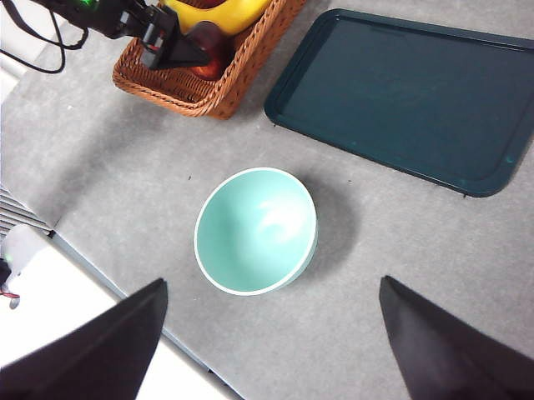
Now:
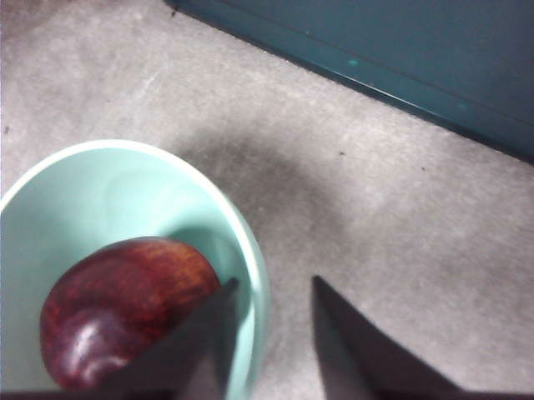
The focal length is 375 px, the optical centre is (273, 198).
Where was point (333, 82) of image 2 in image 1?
[346, 151]
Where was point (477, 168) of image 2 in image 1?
[407, 184]
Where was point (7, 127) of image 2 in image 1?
[190, 177]
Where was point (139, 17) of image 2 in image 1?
[258, 127]
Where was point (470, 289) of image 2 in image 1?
[404, 233]
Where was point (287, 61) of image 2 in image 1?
[326, 144]
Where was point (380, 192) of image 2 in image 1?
[366, 196]
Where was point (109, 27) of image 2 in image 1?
[244, 132]
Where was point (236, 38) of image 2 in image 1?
[303, 135]
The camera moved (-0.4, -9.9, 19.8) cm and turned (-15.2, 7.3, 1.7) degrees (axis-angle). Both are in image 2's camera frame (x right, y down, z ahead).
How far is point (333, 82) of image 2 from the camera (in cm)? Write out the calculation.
Match in image 1: (346, 151)
Lens distortion: small
Without the rotation = (346, 151) rotated by (15.2, -7.3, -1.7) degrees = (298, 44)
Parallax in y = 44 - 82 = -38 px
Pixels from centre = 44 - 198 = -154 px
Depth = (focal length · move down - pixels from centre · move ahead) / parallax = (375 · (-9.9) - (-154) · 19.8) / (-38) = (-3712.5 - (-3049.2)) / (-38) = -663.3 / (-38) = 17.5 cm
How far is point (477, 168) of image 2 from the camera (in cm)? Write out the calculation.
Match in image 1: (407, 184)
Lens distortion: small
Without the rotation = (407, 184) rotated by (15.2, -7.3, -1.7) degrees = (358, 80)
Parallax in x = 358 - 477 = -119 px
Pixels from centre = 358 - 273 = 85 px
Depth = (focal length · move right - pixels from centre · move ahead) / parallax = (375 · (-0.4) - 85 · 19.8) / (-119) = (-150 - 1683) / (-119) = -1833 / (-119) = 15.4 cm
